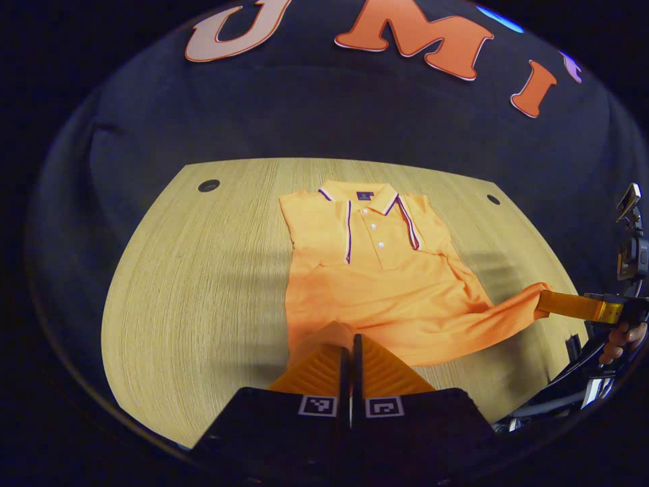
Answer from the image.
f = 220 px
Operator: If I'm looking through this camera, how far away is the point at column 351, row 189 (m)?
Robot: 0.488 meters
Operator: How far from the point at column 445, row 325 is the shirt at column 378, row 284 (m)?
Robot: 0.118 meters
Operator: How much more distant from the viewpoint is the point at column 352, row 247 than the point at column 305, row 312 (m)?
Robot: 0.089 meters
Operator: At what distance from the camera does the shirt at column 378, row 284 appear (m)?
Robot: 0.304 meters
Operator: Is it the case that the point at column 445, row 325 is closer to the camera than the point at column 503, row 128?
Robot: yep
Operator: Please give distance of the point at column 352, row 247 from the point at column 351, row 189. I need it in m.
Robot: 0.202 meters
Operator: How far from the camera would you say the point at column 280, row 104 is (m)?
Robot: 0.437 meters
